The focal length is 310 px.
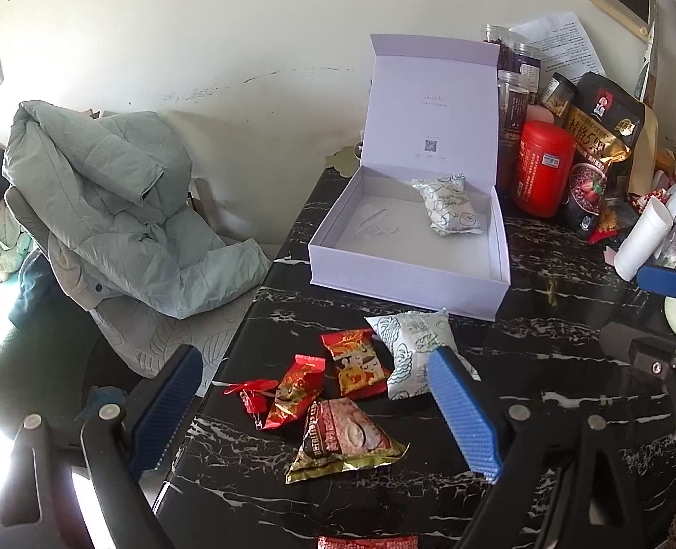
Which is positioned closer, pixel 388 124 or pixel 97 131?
pixel 388 124

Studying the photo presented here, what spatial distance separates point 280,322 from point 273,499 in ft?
0.63

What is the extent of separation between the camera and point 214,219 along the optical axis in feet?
3.12

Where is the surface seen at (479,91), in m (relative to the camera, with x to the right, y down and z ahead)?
(0.246, -0.303, 0.414)

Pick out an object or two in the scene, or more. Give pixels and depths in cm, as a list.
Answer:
- black marble table (551, 330): 30.0 cm

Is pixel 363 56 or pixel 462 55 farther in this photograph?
pixel 363 56

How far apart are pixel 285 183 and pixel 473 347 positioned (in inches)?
26.34

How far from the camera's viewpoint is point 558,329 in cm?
29.8

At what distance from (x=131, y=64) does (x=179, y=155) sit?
0.36 m

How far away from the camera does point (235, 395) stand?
0.27 m

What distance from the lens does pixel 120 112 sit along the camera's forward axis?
0.71m

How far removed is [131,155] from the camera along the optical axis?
56.8 centimetres

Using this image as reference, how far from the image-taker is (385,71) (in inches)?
18.01

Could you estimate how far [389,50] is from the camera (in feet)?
1.44

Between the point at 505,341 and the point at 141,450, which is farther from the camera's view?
the point at 505,341

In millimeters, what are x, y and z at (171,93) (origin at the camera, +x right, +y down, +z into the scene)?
(-460, -506, 658)

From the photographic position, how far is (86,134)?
48.2 cm

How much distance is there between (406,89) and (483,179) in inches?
7.90
